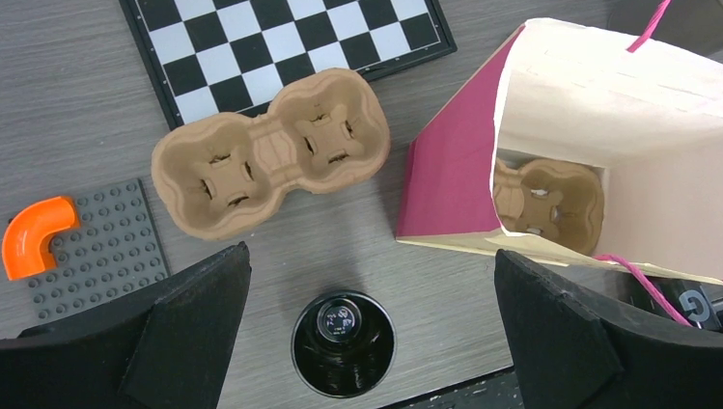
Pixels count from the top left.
The spot at (691, 198) appears at a camera distance of 32.0 cm.
Of the spot at (489, 82) and the spot at (13, 233), the more remote from the camera is the spot at (13, 233).
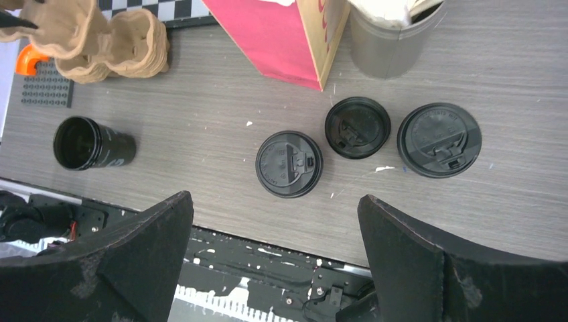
The spot at (513, 125) appears at a camera distance of 40.1 cm.
Of the spot at (410, 284) and the spot at (299, 68), the more remote from the camera is the spot at (299, 68).
